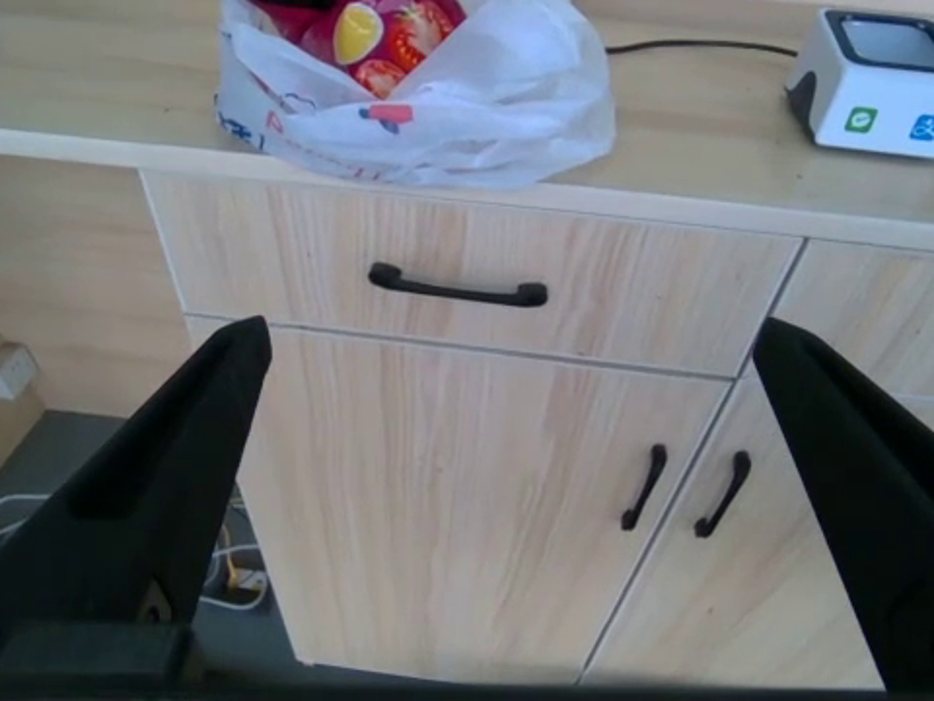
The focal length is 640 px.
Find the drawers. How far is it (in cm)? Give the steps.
Location: (454, 232)
Endpoints: (163, 241), (768, 308)
Size in the image = sqrt((768 - 163)**2 + (308 - 241)**2) = 609 px
True size ~ 44.7 cm
Distance from the camera = focal length * true size / size in the image = 640 * 44.7 / 609 = 47.0 cm
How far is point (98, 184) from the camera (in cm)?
101.4
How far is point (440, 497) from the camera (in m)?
0.674
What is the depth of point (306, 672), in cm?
109.7
